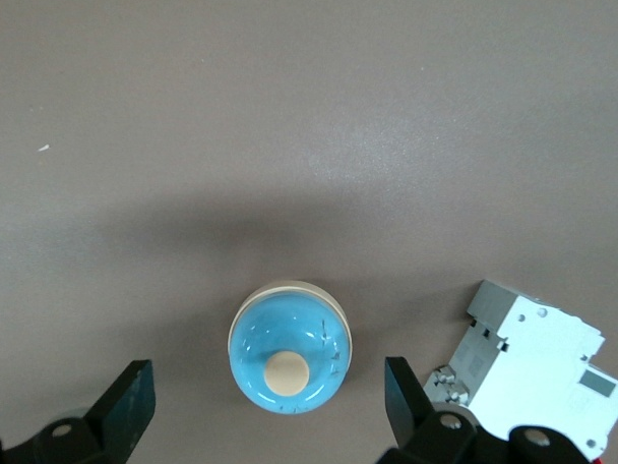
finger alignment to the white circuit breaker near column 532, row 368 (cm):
12 to the right, 1 down
